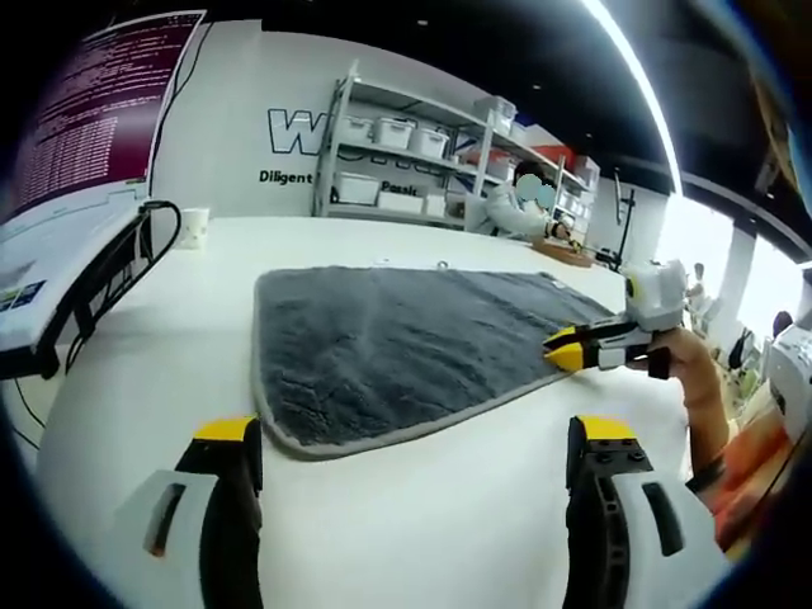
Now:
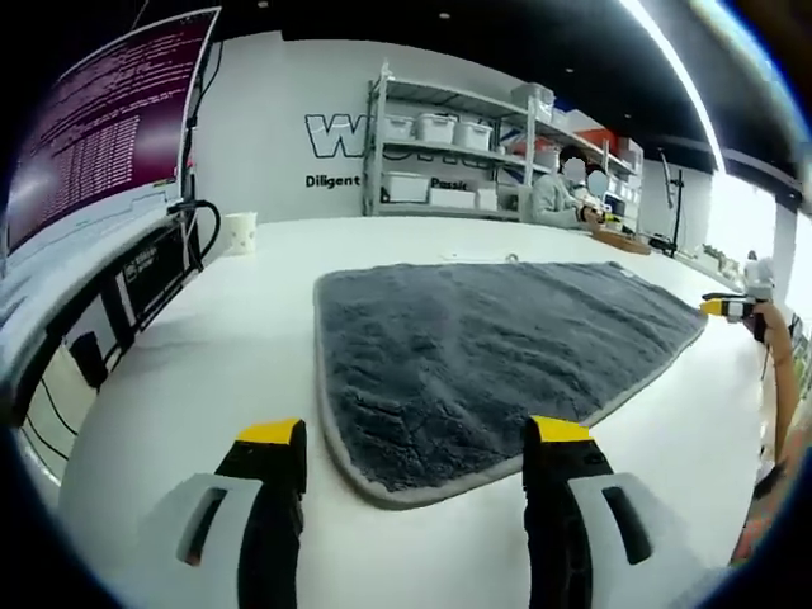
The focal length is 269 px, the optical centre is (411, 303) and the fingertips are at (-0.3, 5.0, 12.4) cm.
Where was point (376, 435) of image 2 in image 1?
[294, 403]
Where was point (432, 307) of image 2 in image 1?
[354, 306]
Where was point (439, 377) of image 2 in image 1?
[349, 361]
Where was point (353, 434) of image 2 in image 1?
[277, 401]
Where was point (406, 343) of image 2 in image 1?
[327, 334]
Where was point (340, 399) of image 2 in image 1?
[269, 375]
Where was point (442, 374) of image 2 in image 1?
[351, 360]
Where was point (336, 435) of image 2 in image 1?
[264, 402]
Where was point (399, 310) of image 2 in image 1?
[326, 307]
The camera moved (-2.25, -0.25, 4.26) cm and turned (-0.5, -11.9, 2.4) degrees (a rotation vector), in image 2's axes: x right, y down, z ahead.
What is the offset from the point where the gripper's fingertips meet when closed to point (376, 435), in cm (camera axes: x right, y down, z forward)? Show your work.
In image 1: (294, 403)
Lens distortion: significant, but it mostly cancels in the depth
Corrected for the turn = (294, 403) rotated by (0.5, 11.9, -2.4) degrees = (360, 398)
Shift in y = 398 − 435 = -37 px
Pixels from centre = 398 − 303 = 95 px
Depth = (focal length × move down − pixels from centre × move ahead) ÷ shift = (269 × (-0.25) − 95 × 4.26) ÷ (-37) = (-67.25 − 404.7) ÷ (-37) = -471.95 ÷ (-37) = 12.8 cm
Right of the camera ≈ -1.8 cm
Down from the camera ≈ 6.9 cm
Offset = (right, down, depth) − fingertips = (-1.8, 6.9, 12.8) − (-0.3, 5.0, 12.4) = (-1.5, 1.9, 0.4) cm
Between the fingers? no
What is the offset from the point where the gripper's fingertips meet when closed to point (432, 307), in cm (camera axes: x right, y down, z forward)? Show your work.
In image 1: (354, 306)
Lens distortion: small
Corrected for the turn = (354, 306) rotated by (0.5, 11.9, -2.4) degrees = (411, 305)
Shift in x = 411 − 432 = -21 px
Pixels from centre = 411 − 411 = 0 px
Depth = (focal length × move right − pixels from centre × move ahead) ÷ shift = (269 × (-2.25) − 0 × 4.26) ÷ (-21) = (-605.25 − 0) ÷ (-21) = -605.25 ÷ (-21) = 28.8 cm
Right of the camera = (x − centre x) × depth ÷ focal length = (432 − 411) × 28.8 ÷ 269 = 2.2 cm
Down from the camera = (y − centre y) × depth ÷ focal length = (307 − 303) × 28.8 ÷ 269 = 0.4 cm
Offset = (right, down, depth) − fingertips = (2.2, 0.4, 28.8) − (-0.3, 5.0, 12.4) = (2.5, -4.6, 16.4) cm
Between the fingers? no
